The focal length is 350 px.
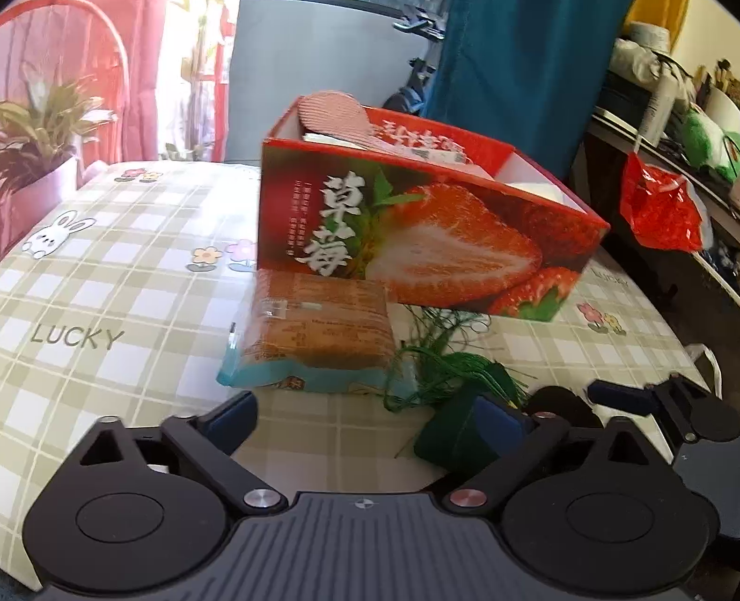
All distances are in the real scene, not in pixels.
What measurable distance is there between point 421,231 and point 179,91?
0.701m

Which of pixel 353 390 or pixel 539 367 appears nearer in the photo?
pixel 353 390

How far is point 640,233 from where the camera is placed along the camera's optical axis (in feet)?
1.317

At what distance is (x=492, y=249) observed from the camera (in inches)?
10.90

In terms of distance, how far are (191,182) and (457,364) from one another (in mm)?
407

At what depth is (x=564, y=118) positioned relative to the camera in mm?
458

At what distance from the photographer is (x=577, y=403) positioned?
0.251 m

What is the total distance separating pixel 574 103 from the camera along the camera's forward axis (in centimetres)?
43.6

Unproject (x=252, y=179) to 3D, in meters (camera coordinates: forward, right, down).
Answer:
(0.457, -0.165, -0.172)

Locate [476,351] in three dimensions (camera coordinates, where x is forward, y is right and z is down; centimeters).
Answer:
(28.9, 9.1, 4.3)

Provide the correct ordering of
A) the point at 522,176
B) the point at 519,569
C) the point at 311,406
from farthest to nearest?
the point at 522,176 > the point at 311,406 > the point at 519,569

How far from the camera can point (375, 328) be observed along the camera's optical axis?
0.743 feet

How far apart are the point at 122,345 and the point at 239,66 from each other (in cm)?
189.7

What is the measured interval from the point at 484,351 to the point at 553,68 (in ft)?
1.518

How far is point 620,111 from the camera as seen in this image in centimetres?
50.2

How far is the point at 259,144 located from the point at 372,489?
6.684 feet

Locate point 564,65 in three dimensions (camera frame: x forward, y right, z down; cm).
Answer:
(39.3, 30.5, -37.1)

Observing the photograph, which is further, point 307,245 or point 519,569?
point 307,245

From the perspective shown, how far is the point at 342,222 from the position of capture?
25.3 cm

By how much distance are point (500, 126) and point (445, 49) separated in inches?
6.02

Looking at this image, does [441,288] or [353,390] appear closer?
[353,390]

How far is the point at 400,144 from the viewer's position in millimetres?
423

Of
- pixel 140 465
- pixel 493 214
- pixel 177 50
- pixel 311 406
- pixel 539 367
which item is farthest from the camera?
pixel 177 50
